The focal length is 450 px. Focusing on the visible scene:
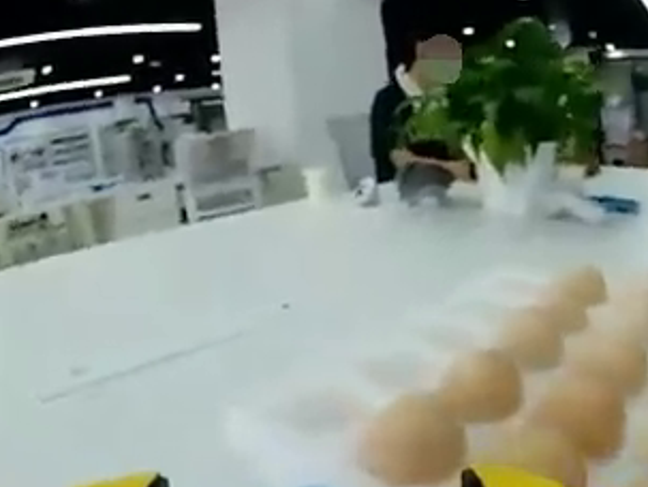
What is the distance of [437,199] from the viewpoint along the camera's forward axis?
0.938m

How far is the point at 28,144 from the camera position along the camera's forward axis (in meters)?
5.075

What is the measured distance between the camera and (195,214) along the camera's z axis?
270.2 centimetres

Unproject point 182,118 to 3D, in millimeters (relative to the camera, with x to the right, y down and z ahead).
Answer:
(-1846, -1668, 5649)

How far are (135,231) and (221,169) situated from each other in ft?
2.501

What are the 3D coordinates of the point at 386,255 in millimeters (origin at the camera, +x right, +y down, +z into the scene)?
(82, 15, 597)

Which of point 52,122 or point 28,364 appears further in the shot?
point 52,122

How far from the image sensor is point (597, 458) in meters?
0.141

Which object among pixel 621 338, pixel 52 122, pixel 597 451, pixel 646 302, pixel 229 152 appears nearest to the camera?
pixel 597 451

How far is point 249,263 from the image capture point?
2.001 ft

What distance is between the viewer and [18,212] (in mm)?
2256

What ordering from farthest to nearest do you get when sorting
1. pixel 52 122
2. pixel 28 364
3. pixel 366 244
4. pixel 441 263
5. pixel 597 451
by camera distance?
1. pixel 52 122
2. pixel 366 244
3. pixel 441 263
4. pixel 28 364
5. pixel 597 451

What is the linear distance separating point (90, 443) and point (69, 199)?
105.96 inches

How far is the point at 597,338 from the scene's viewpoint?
0.207 metres

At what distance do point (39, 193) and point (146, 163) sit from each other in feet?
2.813

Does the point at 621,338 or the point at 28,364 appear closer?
the point at 621,338

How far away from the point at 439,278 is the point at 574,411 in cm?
33.0

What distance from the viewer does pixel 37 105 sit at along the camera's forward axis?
517.4 cm

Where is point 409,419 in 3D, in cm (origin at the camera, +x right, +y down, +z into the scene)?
(3.3, 6.7, 16.2)

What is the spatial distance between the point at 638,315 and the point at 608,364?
0.065m

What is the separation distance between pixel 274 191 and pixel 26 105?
4495 millimetres

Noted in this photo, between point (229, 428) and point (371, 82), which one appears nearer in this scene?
point (229, 428)

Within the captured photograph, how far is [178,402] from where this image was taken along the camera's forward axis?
279 mm
